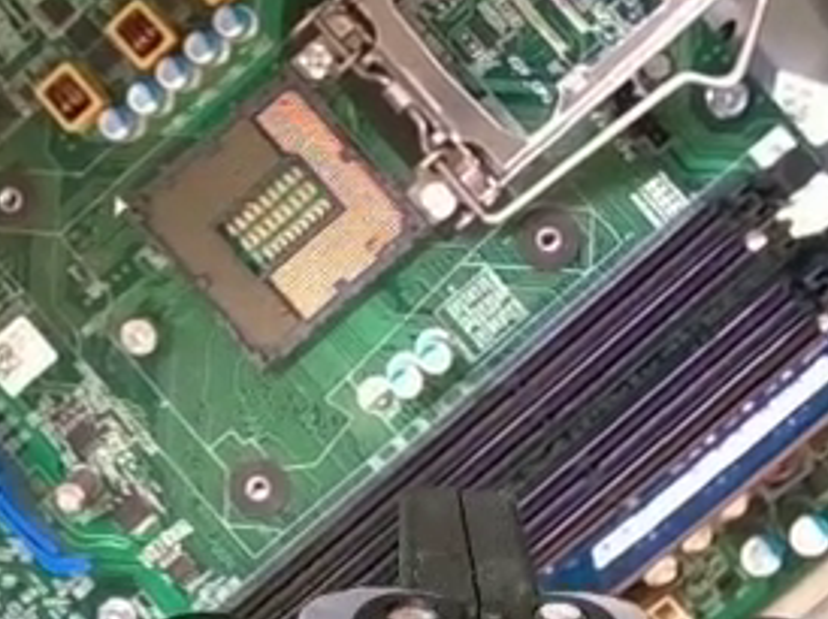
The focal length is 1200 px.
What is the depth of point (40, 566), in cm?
23.9
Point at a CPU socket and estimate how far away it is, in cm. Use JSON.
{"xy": [282, 218], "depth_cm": 23.3}
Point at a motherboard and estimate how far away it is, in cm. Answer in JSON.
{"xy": [13, 179], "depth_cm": 23.7}
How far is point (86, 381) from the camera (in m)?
0.24
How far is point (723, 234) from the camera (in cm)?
22.3
